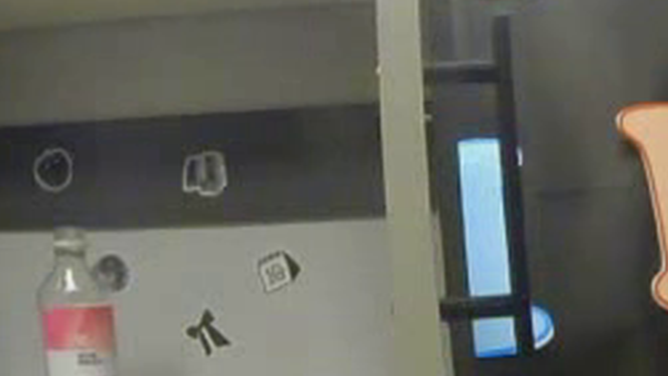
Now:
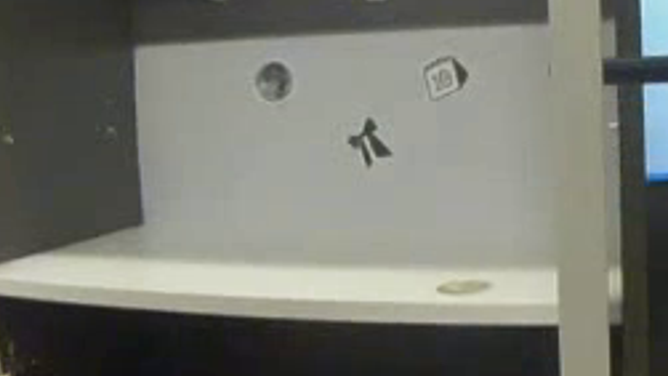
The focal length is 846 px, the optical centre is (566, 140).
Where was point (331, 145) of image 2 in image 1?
[170, 335]
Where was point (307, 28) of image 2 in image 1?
[142, 220]
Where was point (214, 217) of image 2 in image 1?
out of view
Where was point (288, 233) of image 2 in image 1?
out of view
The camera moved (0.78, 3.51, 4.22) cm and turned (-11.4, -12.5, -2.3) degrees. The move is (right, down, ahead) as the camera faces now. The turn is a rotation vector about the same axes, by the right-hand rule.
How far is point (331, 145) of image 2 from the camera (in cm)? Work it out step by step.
In image 1: (170, 335)
Lens distortion: too large to triangulate
Depth ≈ 76.3 cm
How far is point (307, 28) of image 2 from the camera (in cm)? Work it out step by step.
In image 1: (142, 220)
Lens distortion: too large to triangulate
Depth ≈ 75.7 cm
